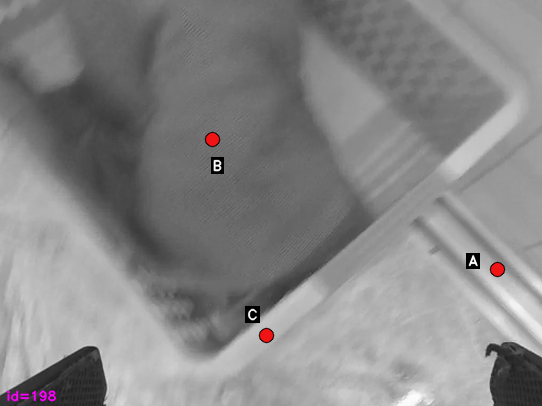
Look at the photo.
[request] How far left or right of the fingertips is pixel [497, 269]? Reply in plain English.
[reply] The lateral offset of pixel [497, 269] from the gripper fingertips is 13.3 centimetres to the right.
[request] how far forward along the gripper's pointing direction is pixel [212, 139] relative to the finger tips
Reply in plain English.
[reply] In the pointing direction, the distance still to close between the jaws and pixel [212, 139] is 10.6 centimetres.
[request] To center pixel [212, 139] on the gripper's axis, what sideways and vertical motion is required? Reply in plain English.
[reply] To point right at pixel [212, 139], I need to shift 3.6 centimetres to the left and 2.4 centimetres up.
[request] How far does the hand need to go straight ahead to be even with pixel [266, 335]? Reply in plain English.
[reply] In the pointing direction, the distance still to close between the jaws and pixel [266, 335] is 6.0 centimetres.
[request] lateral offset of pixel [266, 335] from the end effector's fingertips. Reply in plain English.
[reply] Seen from the wrist camera, pixel [266, 335] is offset from the fingertips by 1.2 centimetres to the left.
